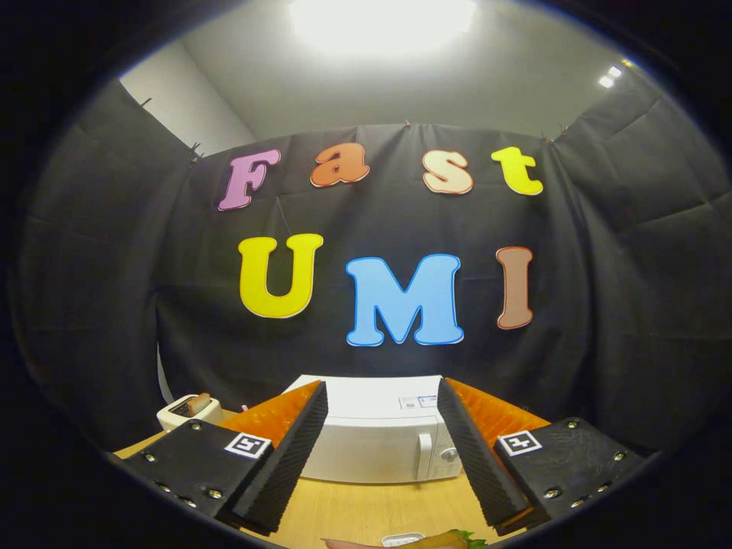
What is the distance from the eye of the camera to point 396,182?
817mm

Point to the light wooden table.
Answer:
[364, 511]

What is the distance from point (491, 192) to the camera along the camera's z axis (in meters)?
0.78

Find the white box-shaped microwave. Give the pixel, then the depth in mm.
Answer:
(371, 435), 379 mm

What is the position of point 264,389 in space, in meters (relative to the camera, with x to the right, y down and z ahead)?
(-0.357, 0.441, 0.718)

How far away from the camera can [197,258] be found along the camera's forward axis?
32.14 inches

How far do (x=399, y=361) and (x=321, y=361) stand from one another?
0.786 feet

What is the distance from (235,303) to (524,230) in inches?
40.63

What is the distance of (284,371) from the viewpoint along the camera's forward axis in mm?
723

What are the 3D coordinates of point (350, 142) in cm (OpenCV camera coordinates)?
(-7.6, -63.1, 90.3)

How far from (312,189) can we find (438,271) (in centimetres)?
55.4

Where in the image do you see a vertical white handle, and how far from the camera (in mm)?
(425, 454), 355 mm

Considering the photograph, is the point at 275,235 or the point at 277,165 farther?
the point at 277,165

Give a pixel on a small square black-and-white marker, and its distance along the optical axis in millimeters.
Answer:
(248, 444), 66 millimeters

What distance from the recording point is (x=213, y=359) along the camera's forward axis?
2.441 ft

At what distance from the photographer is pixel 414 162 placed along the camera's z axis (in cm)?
83.6

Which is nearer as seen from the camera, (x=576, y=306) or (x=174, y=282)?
(x=576, y=306)

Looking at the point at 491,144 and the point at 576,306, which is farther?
the point at 491,144

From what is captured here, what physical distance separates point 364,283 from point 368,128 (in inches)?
30.86

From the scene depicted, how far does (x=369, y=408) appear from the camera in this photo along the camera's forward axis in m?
0.45

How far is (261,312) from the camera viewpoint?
0.75 meters
